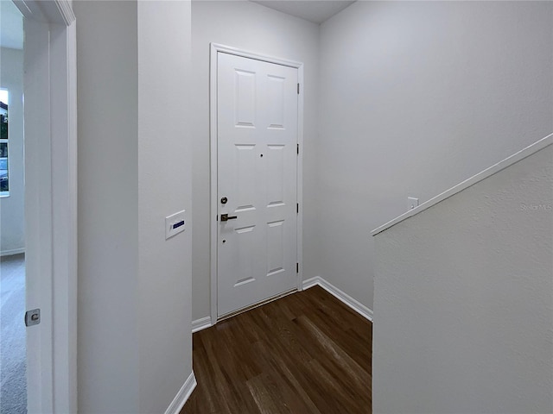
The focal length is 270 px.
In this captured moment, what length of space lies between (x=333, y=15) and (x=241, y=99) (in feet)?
4.10

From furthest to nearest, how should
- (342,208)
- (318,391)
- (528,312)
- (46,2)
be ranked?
(342,208) > (318,391) > (46,2) > (528,312)

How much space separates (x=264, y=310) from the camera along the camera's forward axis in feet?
8.25

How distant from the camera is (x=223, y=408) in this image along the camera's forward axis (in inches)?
59.4

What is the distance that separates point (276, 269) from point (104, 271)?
178 cm

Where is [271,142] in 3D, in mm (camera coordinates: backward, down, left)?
(-2518, -604, 45)

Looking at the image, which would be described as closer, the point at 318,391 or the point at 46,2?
the point at 46,2

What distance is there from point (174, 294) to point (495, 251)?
54.5 inches

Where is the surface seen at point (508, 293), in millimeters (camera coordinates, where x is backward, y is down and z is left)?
(-665, 215, -575)

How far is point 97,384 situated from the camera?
112 cm

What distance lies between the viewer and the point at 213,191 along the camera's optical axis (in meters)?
2.24

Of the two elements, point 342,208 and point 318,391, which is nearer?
point 318,391

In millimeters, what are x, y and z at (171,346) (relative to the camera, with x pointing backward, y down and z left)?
(-1407, 732, 551)

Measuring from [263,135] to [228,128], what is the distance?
0.35 meters

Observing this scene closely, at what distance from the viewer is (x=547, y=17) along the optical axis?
1.31 meters

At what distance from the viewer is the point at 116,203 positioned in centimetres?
109

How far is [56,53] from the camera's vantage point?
95 cm

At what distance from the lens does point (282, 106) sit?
8.39 ft

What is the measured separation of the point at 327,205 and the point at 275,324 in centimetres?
126

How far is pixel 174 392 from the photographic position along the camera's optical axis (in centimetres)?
146

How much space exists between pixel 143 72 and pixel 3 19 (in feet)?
2.00

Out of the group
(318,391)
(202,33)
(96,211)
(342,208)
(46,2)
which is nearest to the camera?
(46,2)

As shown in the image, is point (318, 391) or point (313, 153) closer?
point (318, 391)
